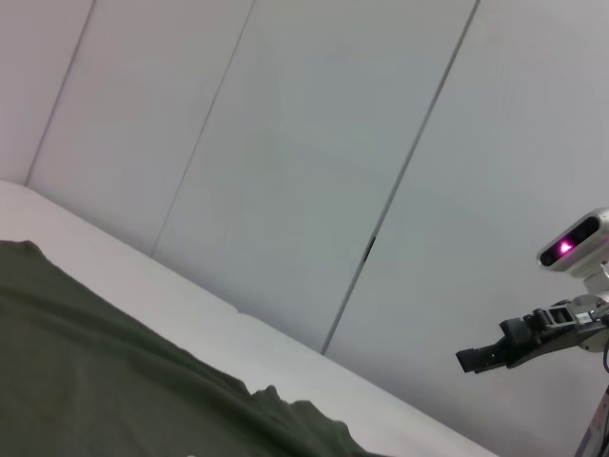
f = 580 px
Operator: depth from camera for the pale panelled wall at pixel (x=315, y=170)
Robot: About 95.8 cm
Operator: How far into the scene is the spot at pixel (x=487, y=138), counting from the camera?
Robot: About 86.1 cm
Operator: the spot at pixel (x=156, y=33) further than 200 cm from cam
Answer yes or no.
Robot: No
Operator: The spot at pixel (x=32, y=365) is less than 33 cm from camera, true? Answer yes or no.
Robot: No
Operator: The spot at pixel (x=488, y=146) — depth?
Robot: About 85.9 cm
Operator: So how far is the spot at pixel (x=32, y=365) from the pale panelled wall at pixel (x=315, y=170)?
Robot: About 58.2 cm
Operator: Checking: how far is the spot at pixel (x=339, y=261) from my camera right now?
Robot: About 92.7 cm
